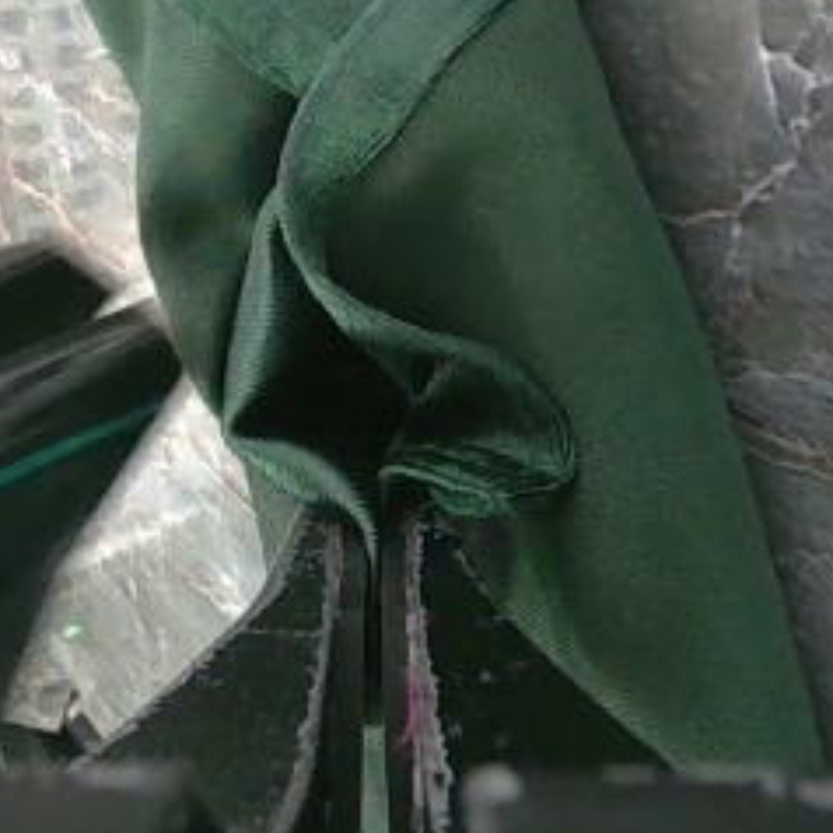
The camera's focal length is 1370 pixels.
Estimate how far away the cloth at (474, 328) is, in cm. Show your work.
Real size ~ 4.6 cm
Endpoints: (224, 422), (669, 255)
Apparent size = sqrt((669 - 224)**2 + (422 - 255)**2) = 475 px
Distance = focal length * real size / apparent size = 1370 * 4.6 / 475 = 13.3 cm
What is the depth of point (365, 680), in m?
0.099
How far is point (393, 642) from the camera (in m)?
0.102
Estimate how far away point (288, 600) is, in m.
0.109
